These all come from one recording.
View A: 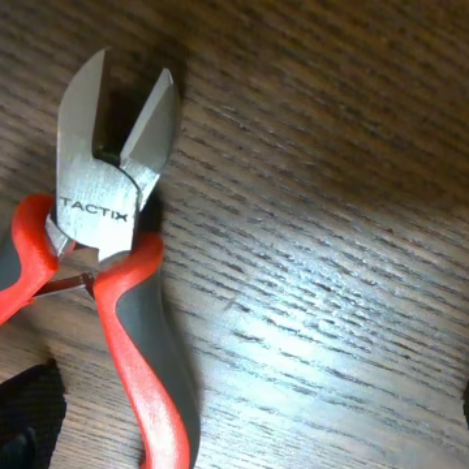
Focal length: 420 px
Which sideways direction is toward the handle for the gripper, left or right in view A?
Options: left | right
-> left
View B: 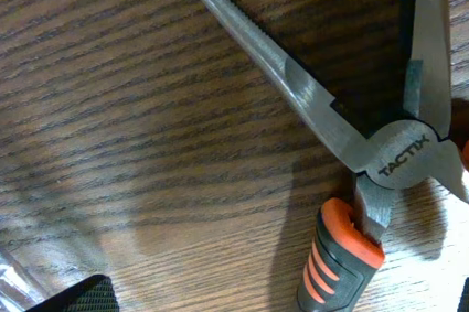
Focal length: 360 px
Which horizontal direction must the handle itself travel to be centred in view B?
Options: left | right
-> left
